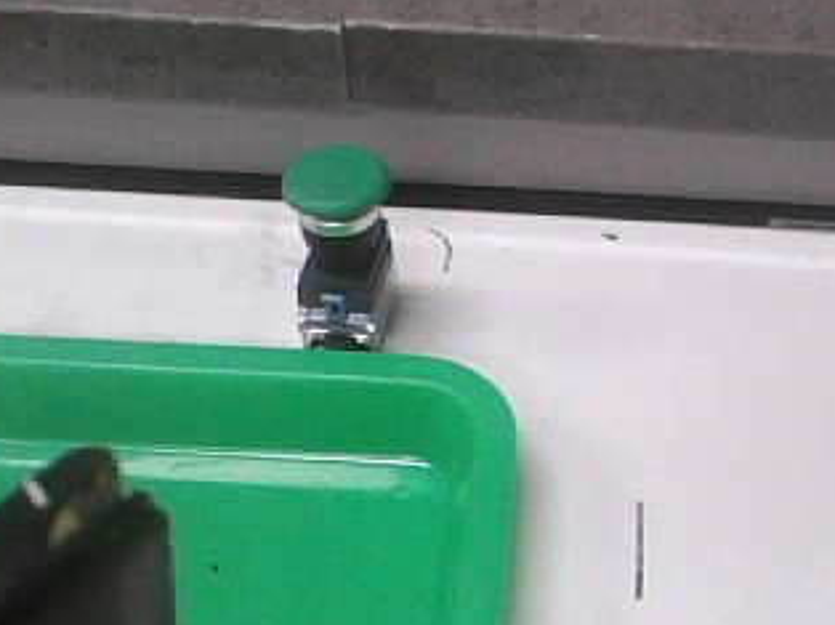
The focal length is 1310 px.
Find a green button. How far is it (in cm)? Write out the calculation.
Pixel: (336, 179)
Endpoints: (283, 182), (389, 182)
Size in pixels = 389 - 283 = 106 px
Physical size ~ 3.7 cm
Depth = focal length * physical size / size in pixels = 1310 * 3.7 / 106 = 45.7 cm
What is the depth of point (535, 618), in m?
0.414
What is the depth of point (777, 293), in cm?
53.3
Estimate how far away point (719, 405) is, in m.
0.485
